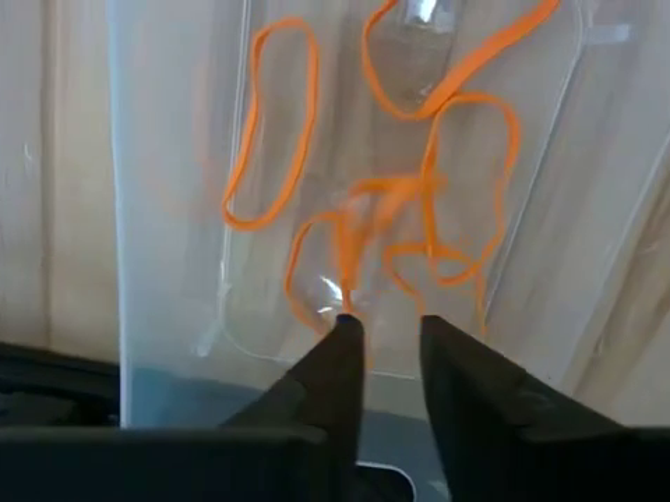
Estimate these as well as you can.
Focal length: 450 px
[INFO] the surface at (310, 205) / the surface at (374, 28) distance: 7.0 cm
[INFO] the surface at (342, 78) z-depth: 16.7 cm
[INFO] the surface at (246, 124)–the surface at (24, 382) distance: 14.6 cm
